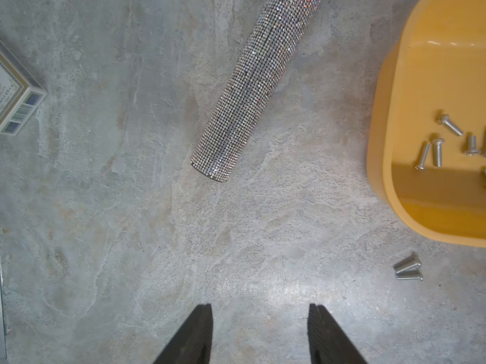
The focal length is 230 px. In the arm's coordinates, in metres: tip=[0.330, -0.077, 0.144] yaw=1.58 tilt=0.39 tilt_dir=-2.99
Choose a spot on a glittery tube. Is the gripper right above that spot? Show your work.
Glittery tube: pixel (291, 5)
Where the gripper would land: (270, 223)
Error right in the picture: about 0.017 m
Error up in the picture: about 0.166 m
Picture right, in the arm's axes = (cos(yaw), sin(yaw)) = (cos(1.58), sin(1.58)) = (-0.009, 1.000)
Picture up, in the arm's axes = (-sin(yaw), cos(yaw)) = (-1.000, -0.009)
Move = error right * picture right + error up * picture up = 0.017 * (-0.009, 1.000) + 0.166 * (-1.000, -0.009) = (-0.166, 0.016) m
New position = tip + move = (0.330, -0.077) + (-0.166, 0.016) = (0.164, -0.061) m
Distance to move = sqrt((-0.166)^2 + 0.016^2) = 0.167 m
Lined up (within 0.02 m)? 0.167 >= 0.02, so no
